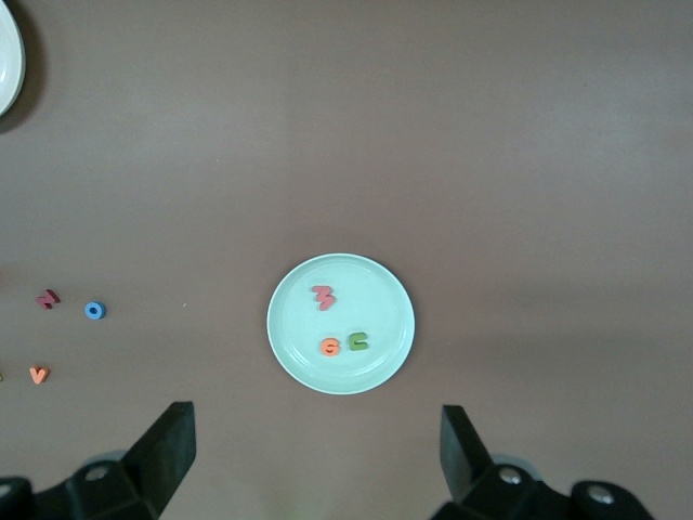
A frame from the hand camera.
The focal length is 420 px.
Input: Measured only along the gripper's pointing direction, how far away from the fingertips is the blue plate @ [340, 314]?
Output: Approximately 0.414 m.
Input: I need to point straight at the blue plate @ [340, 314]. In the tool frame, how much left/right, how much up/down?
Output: 0.003 m to the right, 0.062 m down.
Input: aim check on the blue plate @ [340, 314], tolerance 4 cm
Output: nope
